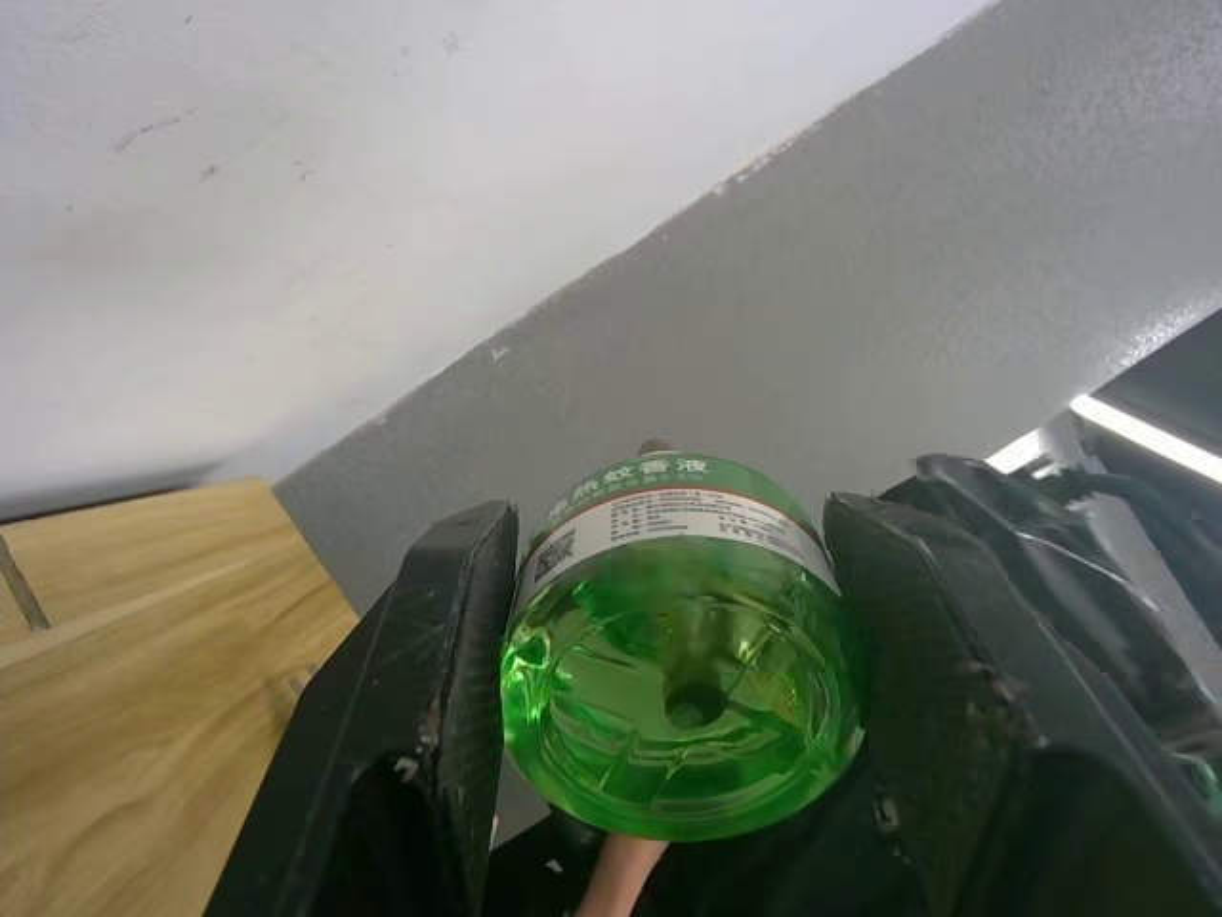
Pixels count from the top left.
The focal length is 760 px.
To grasp the glowing green bottle at (673, 650), what opening width is needed?
A. 10 millimetres
B. 38 millimetres
C. 15 millimetres
D. 24 millimetres
Answer: B.
Camera-to-glowing green bottle at (673, 650) range?
A. 44 millimetres
B. 85 millimetres
Answer: B.
